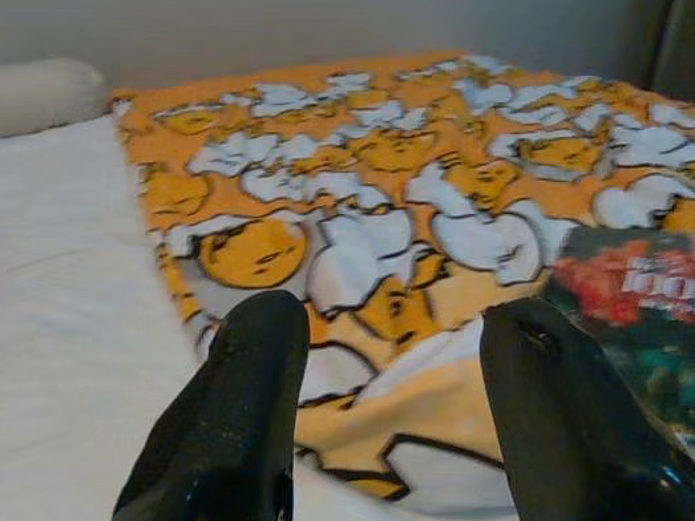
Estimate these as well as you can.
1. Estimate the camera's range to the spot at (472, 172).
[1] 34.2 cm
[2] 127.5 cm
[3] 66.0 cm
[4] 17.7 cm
3
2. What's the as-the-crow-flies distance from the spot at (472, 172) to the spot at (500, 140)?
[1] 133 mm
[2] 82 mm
1
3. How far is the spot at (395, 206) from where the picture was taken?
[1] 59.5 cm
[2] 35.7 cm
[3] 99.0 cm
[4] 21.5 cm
1
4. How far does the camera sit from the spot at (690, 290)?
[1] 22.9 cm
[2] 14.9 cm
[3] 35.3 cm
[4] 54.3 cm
3
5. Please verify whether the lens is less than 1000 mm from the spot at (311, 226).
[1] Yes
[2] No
1
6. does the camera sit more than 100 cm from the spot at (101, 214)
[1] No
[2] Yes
1
